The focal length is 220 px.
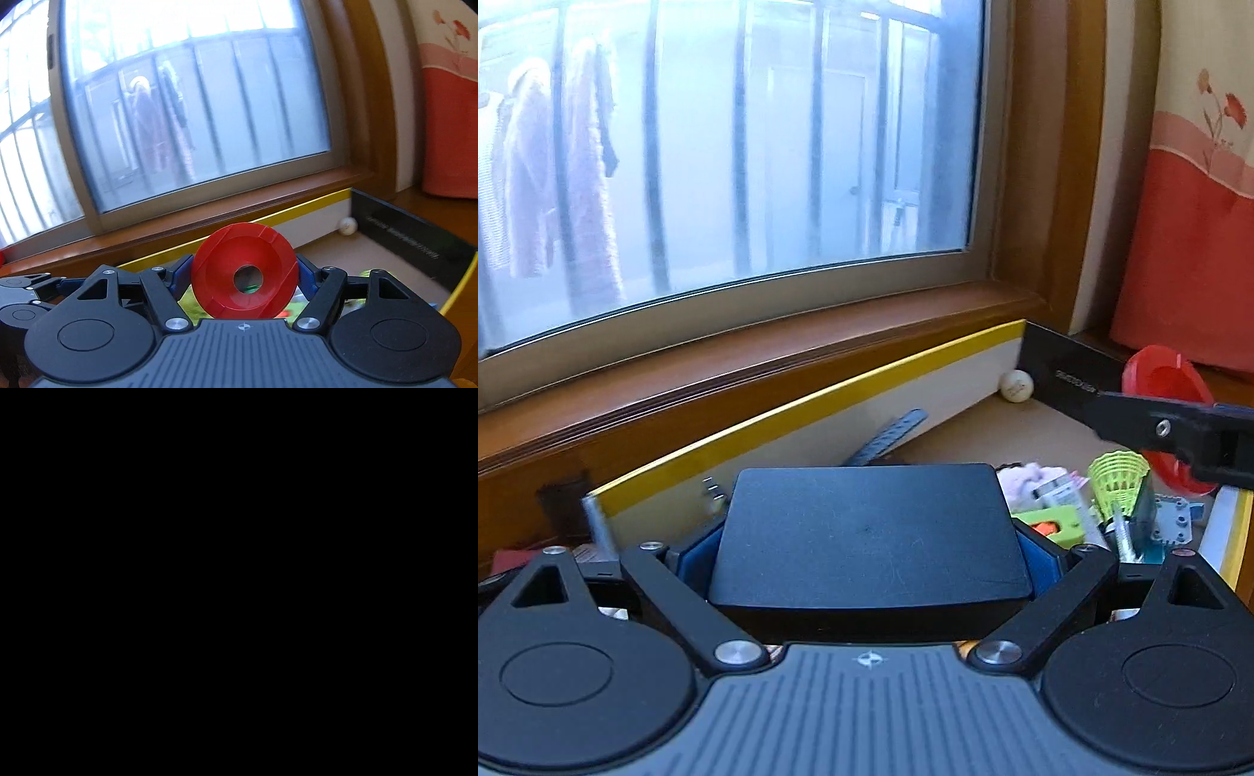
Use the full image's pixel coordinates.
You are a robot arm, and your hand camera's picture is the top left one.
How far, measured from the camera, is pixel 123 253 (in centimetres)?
42.6

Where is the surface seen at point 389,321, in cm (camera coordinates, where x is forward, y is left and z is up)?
(5.0, -4.3, -3.5)

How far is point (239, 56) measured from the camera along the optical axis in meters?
0.55

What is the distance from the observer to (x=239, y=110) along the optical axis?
619 mm

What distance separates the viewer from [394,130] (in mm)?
469

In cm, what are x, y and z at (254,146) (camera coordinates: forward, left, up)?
(66.6, -2.7, 17.7)

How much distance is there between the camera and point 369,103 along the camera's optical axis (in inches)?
17.41

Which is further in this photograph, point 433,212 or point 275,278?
point 433,212

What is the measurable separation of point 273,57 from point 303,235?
0.51 m

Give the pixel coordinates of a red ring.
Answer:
(244,279)

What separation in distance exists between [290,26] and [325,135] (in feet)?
1.12

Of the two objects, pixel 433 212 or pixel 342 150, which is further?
pixel 342 150

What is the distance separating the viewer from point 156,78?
51.6cm

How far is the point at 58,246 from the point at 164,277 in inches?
25.88

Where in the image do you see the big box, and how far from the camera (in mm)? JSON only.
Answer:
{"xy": [317, 209], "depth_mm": 438}

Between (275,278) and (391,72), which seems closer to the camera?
(275,278)

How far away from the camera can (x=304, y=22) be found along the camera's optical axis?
17.27 inches

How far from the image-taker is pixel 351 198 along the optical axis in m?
0.45

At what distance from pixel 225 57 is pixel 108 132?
393 mm
